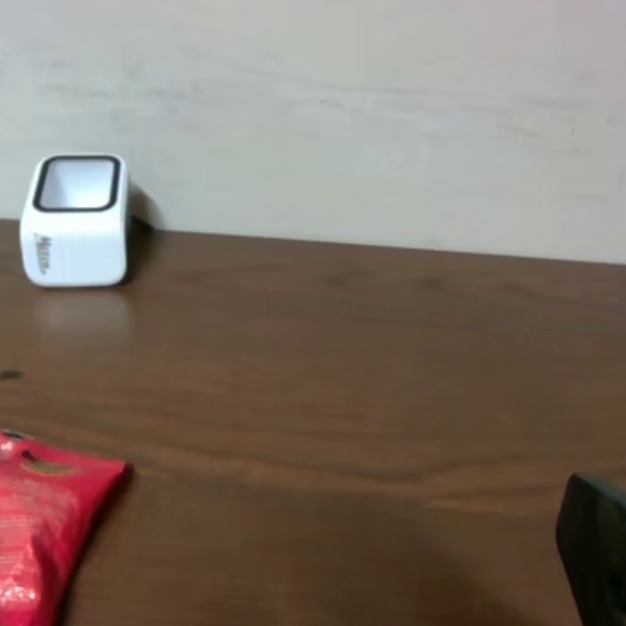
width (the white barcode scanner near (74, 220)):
8.6 centimetres
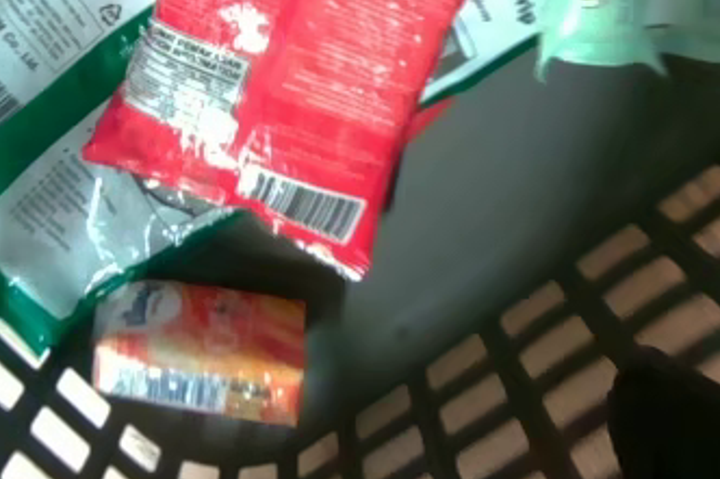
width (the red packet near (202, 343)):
4.6 centimetres
